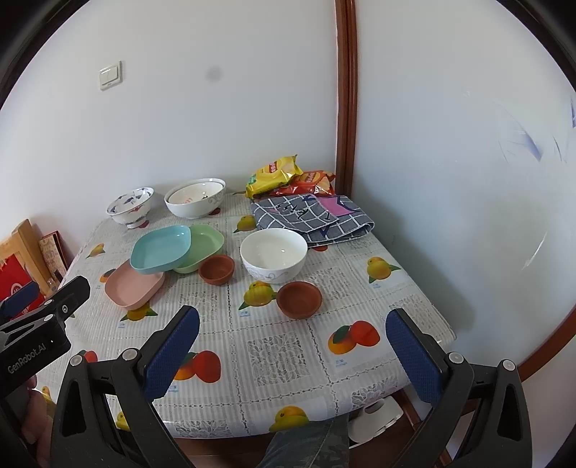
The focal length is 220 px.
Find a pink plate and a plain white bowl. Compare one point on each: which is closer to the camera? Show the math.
Pink plate: pixel (129, 288), depth ≈ 37.5 cm
Plain white bowl: pixel (273, 254), depth ≈ 43.9 cm
Compare the depths: 37.5 < 43.9
Closer to the camera: pink plate
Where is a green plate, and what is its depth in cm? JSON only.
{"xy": [207, 239], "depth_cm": 51.3}
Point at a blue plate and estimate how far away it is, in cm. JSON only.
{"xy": [161, 251], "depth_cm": 42.7}
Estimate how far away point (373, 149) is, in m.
0.633
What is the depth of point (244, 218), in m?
0.583
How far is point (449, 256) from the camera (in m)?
0.428
